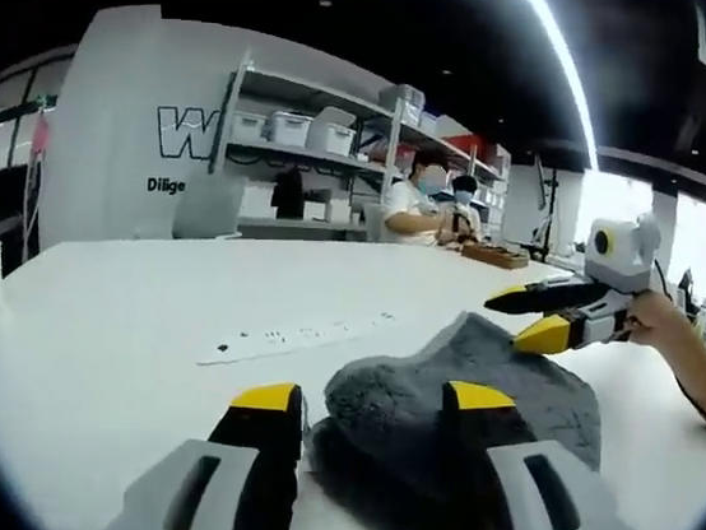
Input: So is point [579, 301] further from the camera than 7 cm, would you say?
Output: Yes.
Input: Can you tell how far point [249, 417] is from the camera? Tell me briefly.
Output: Somewhere near 7.2 cm.
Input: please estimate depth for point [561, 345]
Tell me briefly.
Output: Roughly 14.6 cm from the viewpoint.
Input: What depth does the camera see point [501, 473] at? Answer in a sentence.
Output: It's about 4.3 cm away.
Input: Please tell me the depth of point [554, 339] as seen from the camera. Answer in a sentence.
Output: The depth is 14.7 cm.
